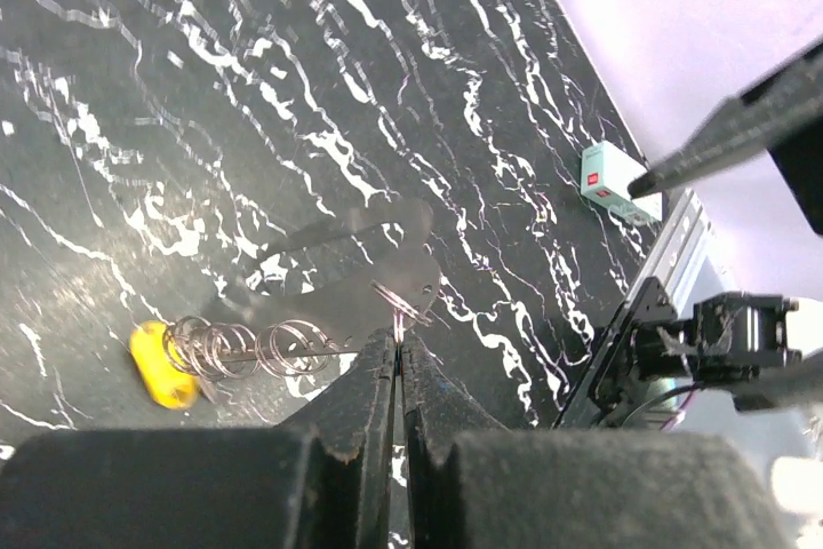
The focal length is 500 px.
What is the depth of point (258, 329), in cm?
31.2
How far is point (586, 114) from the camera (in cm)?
58.3
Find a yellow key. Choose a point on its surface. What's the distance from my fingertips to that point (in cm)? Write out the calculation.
Where the fingertips would meet: pixel (396, 338), depth ~ 14.9 cm
Yellow key: pixel (173, 386), depth ~ 27.5 cm
Forward = object depth - fingertip depth = 27.5 - 14.9 = 12.6 cm
Right of the fingertips ~ -12.7 cm
Down from the fingertips ~ 4.2 cm
Total distance = sqrt(forward**2 + right**2 + down**2) = sqrt(12.6**2 + (-12.7)**2 + 4.2**2) = 18.4 cm
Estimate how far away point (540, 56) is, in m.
0.547
